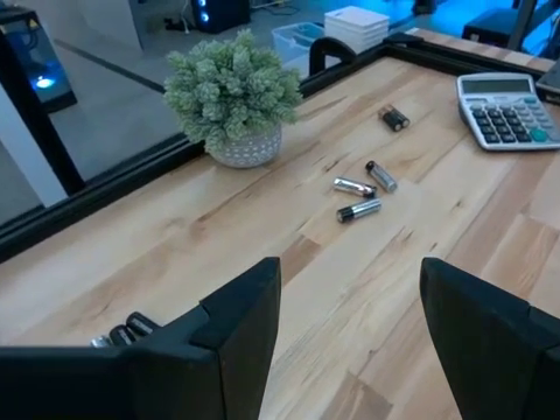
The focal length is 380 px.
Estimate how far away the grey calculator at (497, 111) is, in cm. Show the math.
Physical size: about 12.5 cm
Edge pixels: (460, 111), (546, 111)
Size in the image = 546 - 460 = 86 px
Distance = focal length * physical size / size in the image = 380 * 12.5 / 86 = 55.2 cm
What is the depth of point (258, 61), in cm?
41.2
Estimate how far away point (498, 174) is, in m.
0.472
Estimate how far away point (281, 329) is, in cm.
31.6
